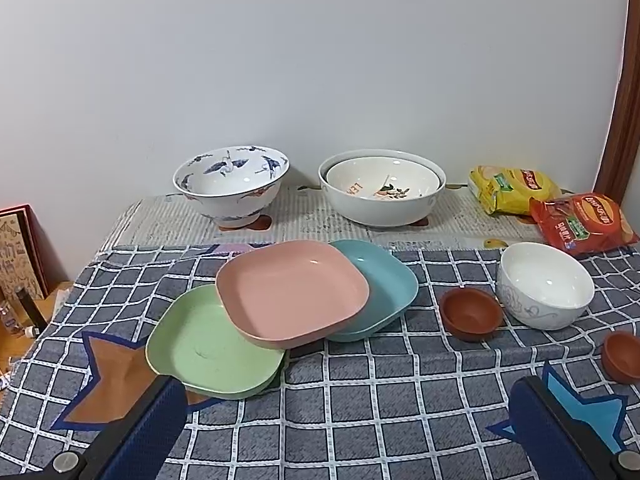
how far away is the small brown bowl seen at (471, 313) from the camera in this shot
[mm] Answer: 419 mm.
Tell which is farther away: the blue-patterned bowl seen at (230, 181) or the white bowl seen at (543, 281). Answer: The blue-patterned bowl.
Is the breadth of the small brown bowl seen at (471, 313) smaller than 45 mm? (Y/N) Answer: N.
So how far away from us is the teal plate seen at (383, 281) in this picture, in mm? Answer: 467 mm.
